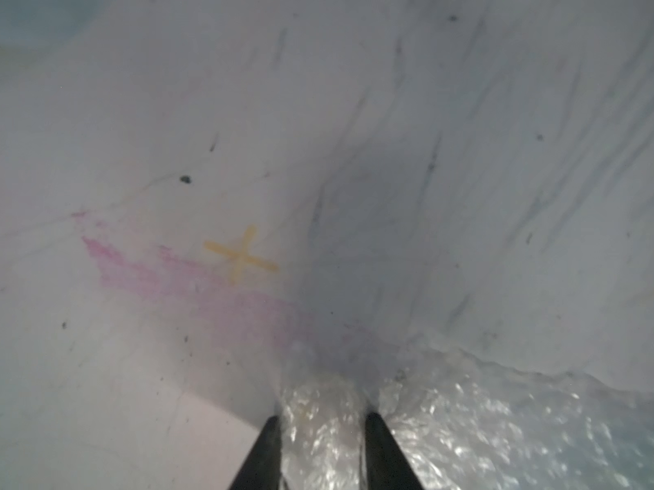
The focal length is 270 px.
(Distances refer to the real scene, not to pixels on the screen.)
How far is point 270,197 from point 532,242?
78mm

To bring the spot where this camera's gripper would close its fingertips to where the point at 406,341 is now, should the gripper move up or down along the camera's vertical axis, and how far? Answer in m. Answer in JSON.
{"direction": "up", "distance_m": 0.025}

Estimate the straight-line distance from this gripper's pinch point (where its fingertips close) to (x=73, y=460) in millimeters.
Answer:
94

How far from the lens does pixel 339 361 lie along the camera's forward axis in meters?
0.09

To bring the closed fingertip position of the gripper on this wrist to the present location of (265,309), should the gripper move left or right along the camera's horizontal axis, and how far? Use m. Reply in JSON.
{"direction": "left", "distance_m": 0.019}

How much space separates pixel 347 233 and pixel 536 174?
5.6cm

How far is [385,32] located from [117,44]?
72mm

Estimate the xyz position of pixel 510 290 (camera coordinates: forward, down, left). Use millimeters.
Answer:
(84, 13, -56)

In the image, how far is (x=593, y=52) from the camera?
74mm

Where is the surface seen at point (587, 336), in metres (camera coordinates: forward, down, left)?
(0.085, 0.027, -0.082)

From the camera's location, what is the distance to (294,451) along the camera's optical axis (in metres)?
0.09

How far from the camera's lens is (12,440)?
95mm

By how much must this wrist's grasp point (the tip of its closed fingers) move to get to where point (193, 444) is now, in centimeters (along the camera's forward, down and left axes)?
(0.1, 1.2, 4.7)

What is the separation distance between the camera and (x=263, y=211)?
0.268 ft

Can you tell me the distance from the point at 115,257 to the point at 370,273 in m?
0.08

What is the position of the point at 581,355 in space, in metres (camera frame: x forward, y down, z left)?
(0.086, 0.033, -0.081)

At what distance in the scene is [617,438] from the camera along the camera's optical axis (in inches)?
3.54

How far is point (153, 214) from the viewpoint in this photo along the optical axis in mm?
82

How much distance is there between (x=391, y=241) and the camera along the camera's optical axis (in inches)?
3.24

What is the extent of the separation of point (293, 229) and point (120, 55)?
0.06 meters

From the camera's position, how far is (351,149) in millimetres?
79
